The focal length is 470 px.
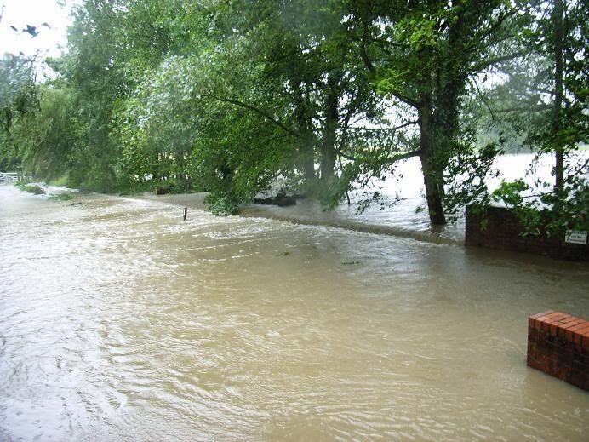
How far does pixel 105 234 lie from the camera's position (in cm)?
1439

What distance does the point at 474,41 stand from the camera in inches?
332

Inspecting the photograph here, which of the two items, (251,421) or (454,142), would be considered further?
(454,142)

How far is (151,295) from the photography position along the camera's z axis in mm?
7441

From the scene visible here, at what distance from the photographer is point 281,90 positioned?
11.8m

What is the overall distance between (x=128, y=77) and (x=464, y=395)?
18.6 m

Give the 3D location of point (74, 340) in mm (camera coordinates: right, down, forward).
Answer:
(-2662, 1442, 5656)

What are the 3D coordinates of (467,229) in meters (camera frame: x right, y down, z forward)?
(3.70, 0.18, 9.98)

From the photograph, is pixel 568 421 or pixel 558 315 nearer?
pixel 568 421

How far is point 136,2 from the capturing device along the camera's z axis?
66.0 feet

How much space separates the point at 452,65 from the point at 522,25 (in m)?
1.65

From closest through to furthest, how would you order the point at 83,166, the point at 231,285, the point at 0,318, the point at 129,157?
the point at 0,318
the point at 231,285
the point at 129,157
the point at 83,166

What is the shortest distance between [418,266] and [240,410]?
18.2 ft

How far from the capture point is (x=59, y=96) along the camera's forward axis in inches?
1147

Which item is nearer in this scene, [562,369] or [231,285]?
[562,369]

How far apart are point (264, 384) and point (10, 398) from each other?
2.32 meters

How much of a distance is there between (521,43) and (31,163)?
111 ft

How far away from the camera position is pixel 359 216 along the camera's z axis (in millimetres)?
15023

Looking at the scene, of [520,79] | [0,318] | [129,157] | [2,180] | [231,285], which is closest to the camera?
[0,318]

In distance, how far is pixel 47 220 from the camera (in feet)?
63.5

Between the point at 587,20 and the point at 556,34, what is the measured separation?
0.54 meters

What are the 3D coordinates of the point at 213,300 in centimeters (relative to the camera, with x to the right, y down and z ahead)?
(-123, 120, 707)

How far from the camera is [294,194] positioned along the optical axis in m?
20.7
